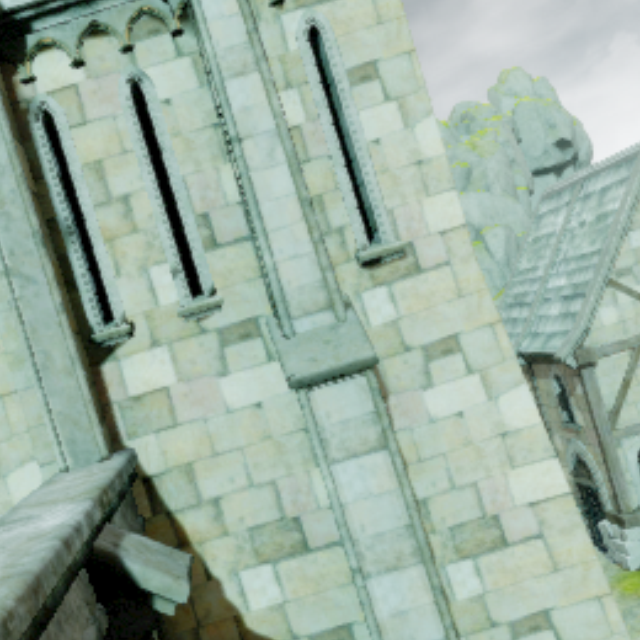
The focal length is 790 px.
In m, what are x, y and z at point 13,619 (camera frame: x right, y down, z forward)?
(-1.22, 1.19, 2.91)

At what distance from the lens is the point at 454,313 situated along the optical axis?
8427 mm

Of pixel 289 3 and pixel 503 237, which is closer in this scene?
pixel 289 3

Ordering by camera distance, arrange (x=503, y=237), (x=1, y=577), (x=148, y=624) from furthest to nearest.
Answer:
(x=503, y=237) → (x=148, y=624) → (x=1, y=577)

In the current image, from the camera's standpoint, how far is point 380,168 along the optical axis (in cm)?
842

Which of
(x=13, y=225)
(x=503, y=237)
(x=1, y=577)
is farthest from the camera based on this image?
(x=503, y=237)

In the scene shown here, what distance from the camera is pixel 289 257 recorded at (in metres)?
7.92

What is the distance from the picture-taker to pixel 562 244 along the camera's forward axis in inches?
1266

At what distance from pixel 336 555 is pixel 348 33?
5331 millimetres

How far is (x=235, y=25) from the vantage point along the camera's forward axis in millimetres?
7940

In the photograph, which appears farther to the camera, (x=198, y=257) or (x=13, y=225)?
(x=198, y=257)

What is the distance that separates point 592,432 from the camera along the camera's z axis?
2842 centimetres

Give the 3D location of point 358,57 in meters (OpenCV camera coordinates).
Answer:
(0.32, -2.65, 8.43)

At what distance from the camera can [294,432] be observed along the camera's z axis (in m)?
8.11

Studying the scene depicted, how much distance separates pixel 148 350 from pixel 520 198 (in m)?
45.2

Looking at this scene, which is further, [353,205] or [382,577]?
[353,205]

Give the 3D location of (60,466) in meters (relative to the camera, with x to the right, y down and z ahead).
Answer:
(-2.53, 1.42, 7.26)

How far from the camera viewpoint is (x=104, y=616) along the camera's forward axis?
16.0 ft

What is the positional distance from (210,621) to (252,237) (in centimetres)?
396

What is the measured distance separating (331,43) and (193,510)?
16.4 ft

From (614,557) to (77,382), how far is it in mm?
25479

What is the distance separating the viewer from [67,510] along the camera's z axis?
4.85m

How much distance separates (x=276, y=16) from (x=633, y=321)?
74.2 feet
